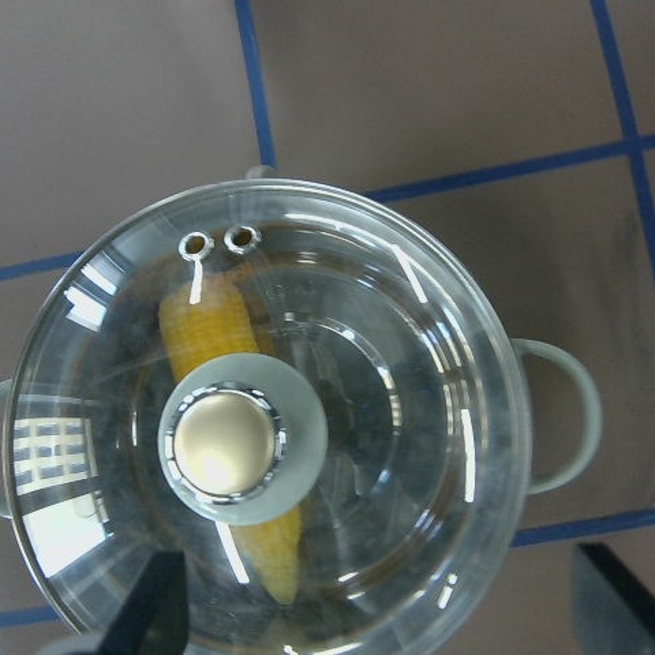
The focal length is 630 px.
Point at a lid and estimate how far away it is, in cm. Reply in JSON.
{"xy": [270, 385], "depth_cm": 25.1}
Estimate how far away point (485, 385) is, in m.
0.29
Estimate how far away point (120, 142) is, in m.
0.45
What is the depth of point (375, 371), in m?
0.36
